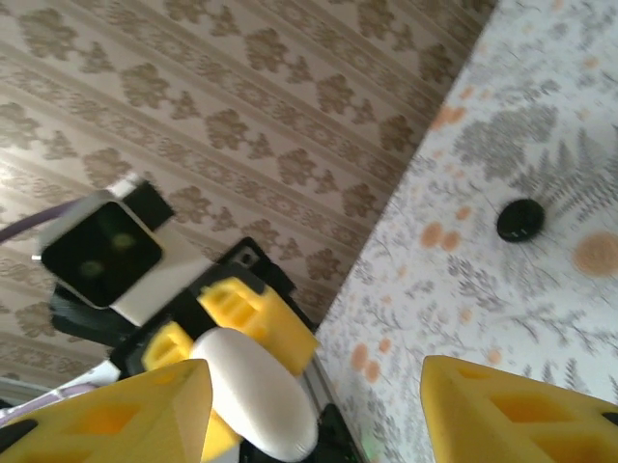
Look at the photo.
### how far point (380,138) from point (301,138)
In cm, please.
about 15.0 centimetres

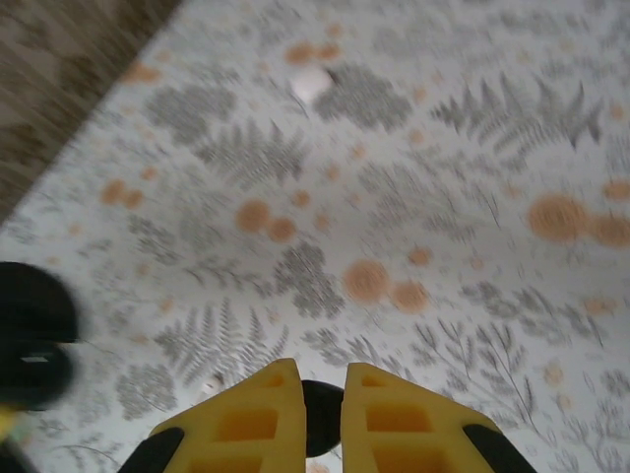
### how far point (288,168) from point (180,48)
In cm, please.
about 31.9 centimetres

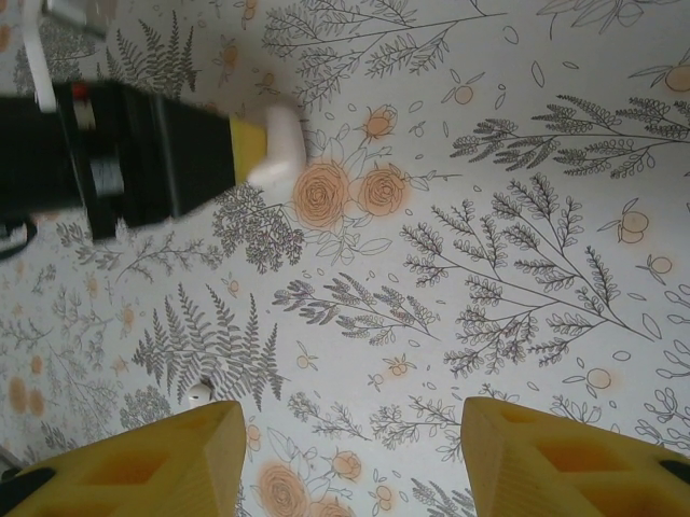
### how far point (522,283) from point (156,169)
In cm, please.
about 17.8 centimetres

